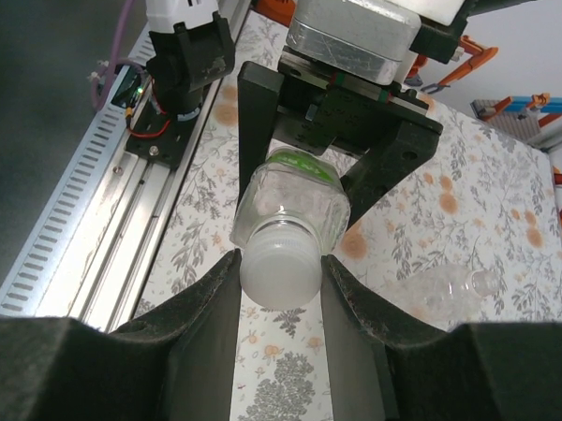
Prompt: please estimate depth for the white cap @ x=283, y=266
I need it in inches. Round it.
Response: 5 in

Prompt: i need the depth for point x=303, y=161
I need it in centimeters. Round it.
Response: 20 cm

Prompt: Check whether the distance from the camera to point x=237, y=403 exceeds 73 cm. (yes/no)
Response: No

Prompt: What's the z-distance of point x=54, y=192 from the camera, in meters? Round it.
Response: 0.43 m

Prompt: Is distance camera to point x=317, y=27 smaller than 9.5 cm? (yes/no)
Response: No

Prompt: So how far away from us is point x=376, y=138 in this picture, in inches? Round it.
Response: 8 in

